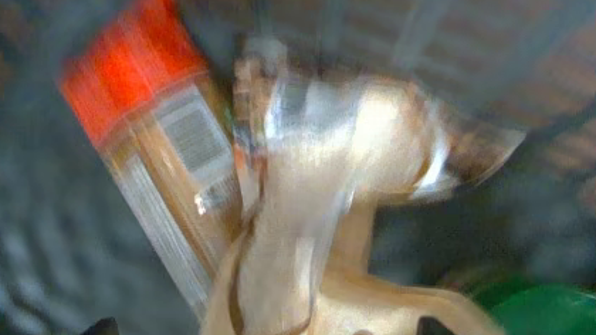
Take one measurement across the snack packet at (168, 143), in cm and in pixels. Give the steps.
Actual size ≈ 6.9 cm
Opposite edges: (111, 171), (225, 116)
Apparent size = √((225 - 111)² + (171 - 116)²) = 127 px
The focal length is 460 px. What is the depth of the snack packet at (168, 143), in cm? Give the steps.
Distance from the camera = focal length · actual size / apparent size = 460 · 6.9 / 127 = 25.0 cm
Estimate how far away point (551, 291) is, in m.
0.177
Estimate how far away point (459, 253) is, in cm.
25.7
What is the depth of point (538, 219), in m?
0.252
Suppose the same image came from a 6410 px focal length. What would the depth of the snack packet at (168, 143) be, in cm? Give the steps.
Distance from the camera = focal length · actual size / apparent size = 6410 · 6.9 / 127 = 348.3 cm
